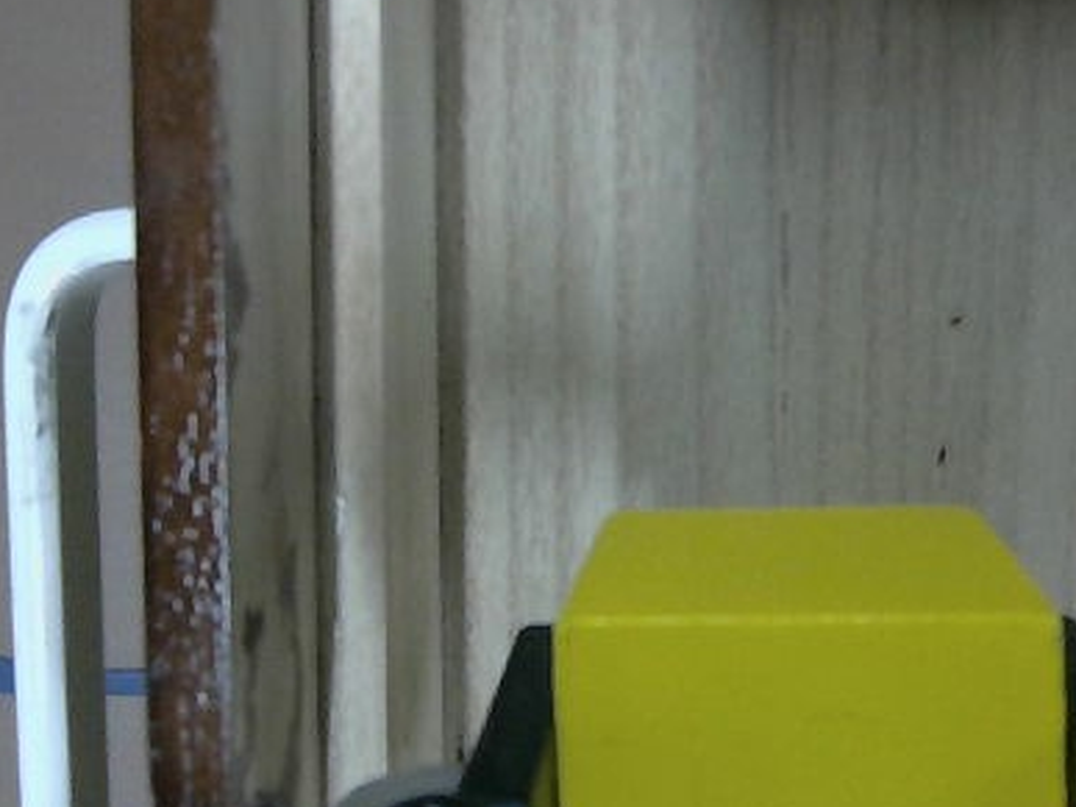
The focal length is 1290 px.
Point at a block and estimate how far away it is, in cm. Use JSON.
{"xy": [810, 697], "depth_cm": 12.4}
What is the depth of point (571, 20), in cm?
20.5
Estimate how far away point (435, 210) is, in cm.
20.5
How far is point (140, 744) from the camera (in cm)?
34.0
